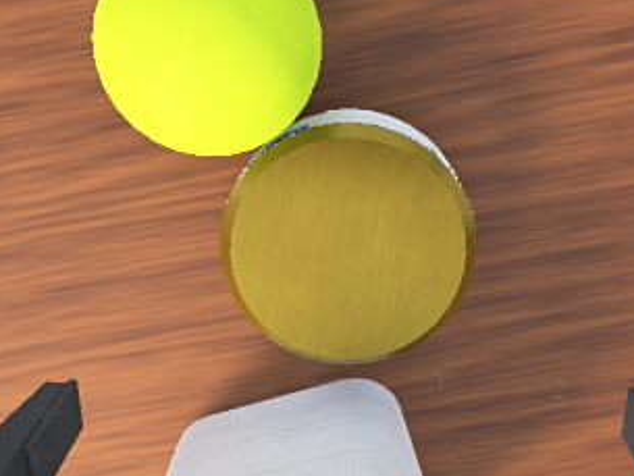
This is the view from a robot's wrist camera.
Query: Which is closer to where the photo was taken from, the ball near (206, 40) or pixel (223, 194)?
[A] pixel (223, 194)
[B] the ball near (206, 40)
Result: [B]
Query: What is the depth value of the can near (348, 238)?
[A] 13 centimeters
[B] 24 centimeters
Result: [B]
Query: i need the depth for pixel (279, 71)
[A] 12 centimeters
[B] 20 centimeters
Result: [B]
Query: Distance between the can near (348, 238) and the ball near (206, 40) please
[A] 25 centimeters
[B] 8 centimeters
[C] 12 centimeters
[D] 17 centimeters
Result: [B]
